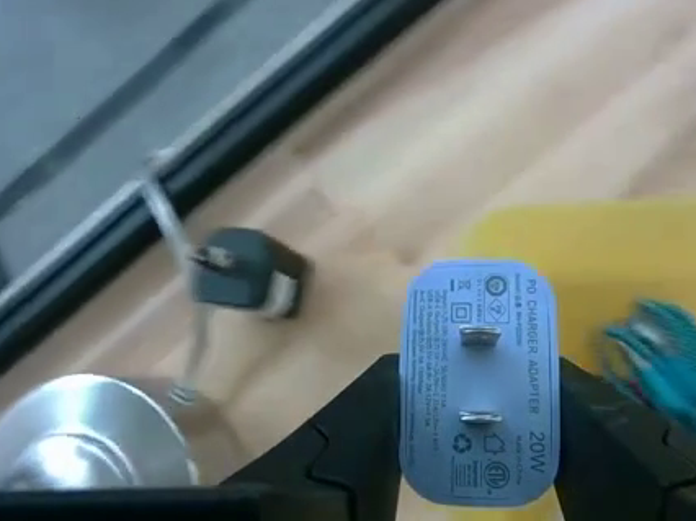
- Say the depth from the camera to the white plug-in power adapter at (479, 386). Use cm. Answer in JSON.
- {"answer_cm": 9.1}
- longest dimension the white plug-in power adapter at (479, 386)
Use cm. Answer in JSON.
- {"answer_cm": 4.2}
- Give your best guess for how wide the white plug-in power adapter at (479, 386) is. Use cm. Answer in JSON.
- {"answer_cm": 2.7}
